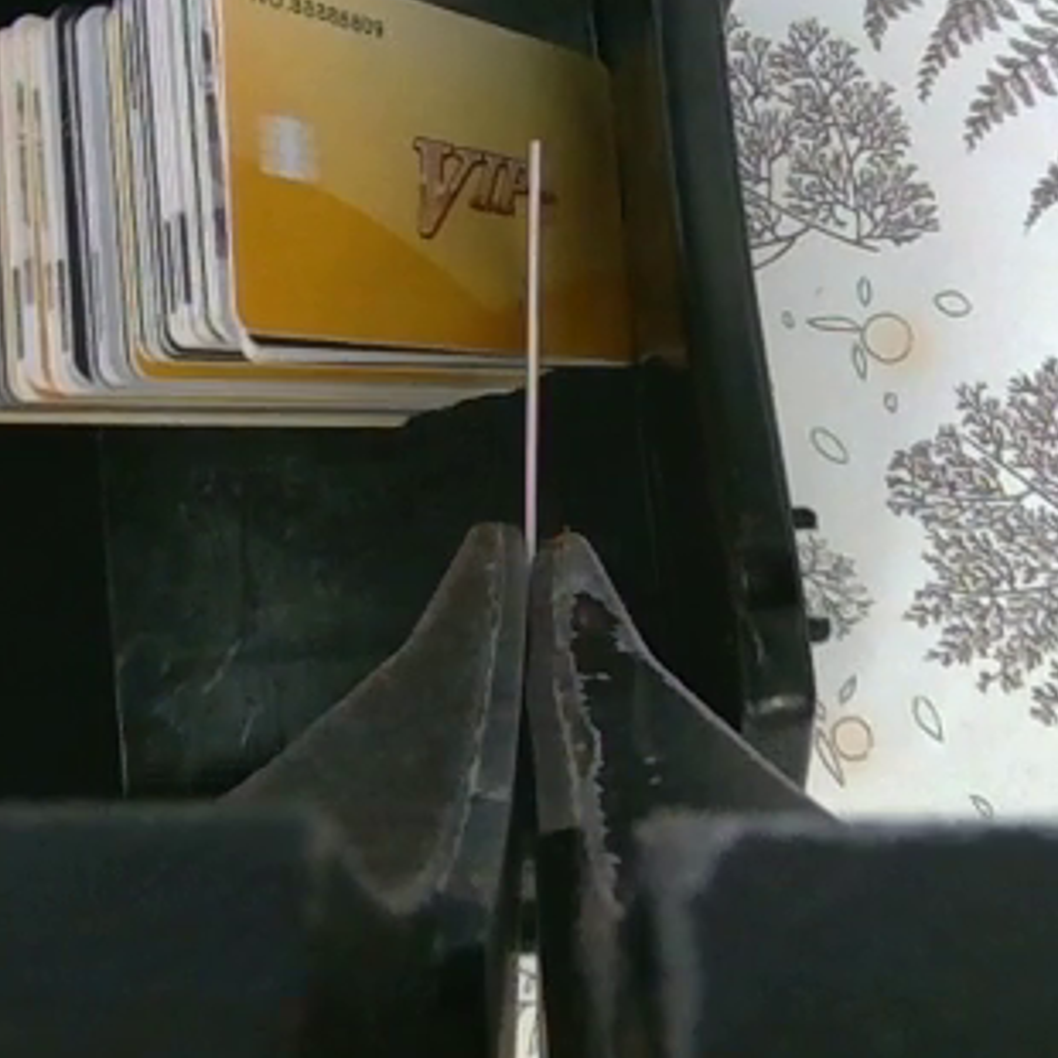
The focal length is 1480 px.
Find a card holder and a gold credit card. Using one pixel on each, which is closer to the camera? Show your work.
Card holder: pixel (138, 588), depth ≈ 26.3 cm
Gold credit card: pixel (390, 97), depth ≈ 21.1 cm
Comparison: 21.1 < 26.3
Closer to the camera: gold credit card
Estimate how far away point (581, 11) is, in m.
0.262
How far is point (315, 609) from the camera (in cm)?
26.3
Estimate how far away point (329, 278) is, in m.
0.200
